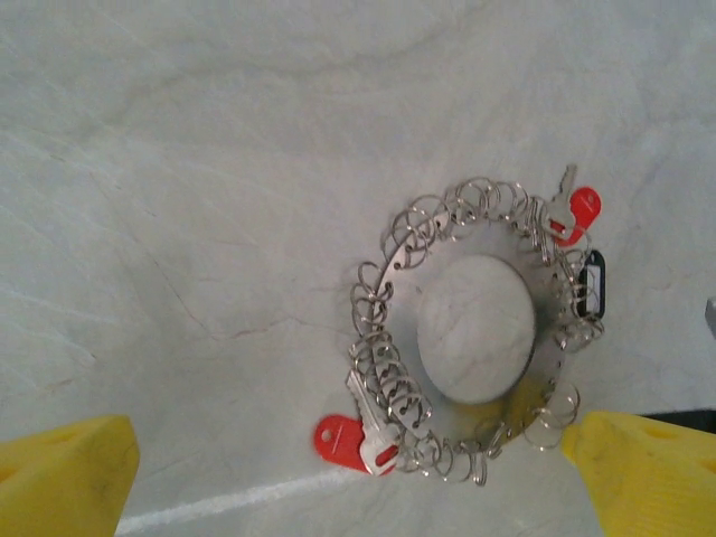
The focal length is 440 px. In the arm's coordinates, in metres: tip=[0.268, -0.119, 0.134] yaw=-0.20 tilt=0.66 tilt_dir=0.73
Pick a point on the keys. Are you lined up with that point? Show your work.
Keys: at (376, 434)
Spot straight below the gripper: (243, 362)
Error right in the image ≈ 0.068 m
Error up in the image ≈ -0.041 m
Image right, in the arm's axes = (cos(yaw), sin(yaw)) = (cos(-0.20), sin(-0.20)) = (0.980, -0.199)
Image up, in the arm's axes = (-sin(yaw), cos(yaw)) = (0.199, 0.980)
Move = error right * image right + error up * image up = 0.068 * (0.980, -0.199) + (-0.041) * (0.199, 0.980) = (0.058, -0.054) m
Target = tip + move = (0.268, -0.119) + (0.058, -0.054) = (0.326, -0.173) m
Length of the move = sqrt(0.058^2 + (-0.054)^2) = 0.079 m
Lined up (within 0.02 m)? 0.079 >= 0.02, so no
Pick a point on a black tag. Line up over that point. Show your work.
Black tag: at (594, 285)
Spot straight below the gripper: (243, 362)
Error right in the image ≈ 0.231 m
Error up in the image ≈ 0.036 m
Image right, in the arm's axes = (cos(yaw), sin(yaw)) = (cos(-0.20), sin(-0.20)) = (0.980, -0.199)
Image up, in the arm's axes = (-sin(yaw), cos(yaw)) = (0.199, 0.980)
Move = error right * image right + error up * image up = 0.231 * (0.980, -0.199) + 0.036 * (0.199, 0.980) = (0.234, -0.011) m
Target = tip + move = (0.268, -0.119) + (0.234, -0.011) = (0.502, -0.130) m
Length of the move = sqrt(0.234^2 + (-0.011)^2) = 0.234 m
Lined up to begin with (within 0.02 m)? 0.234 >= 0.02, so no
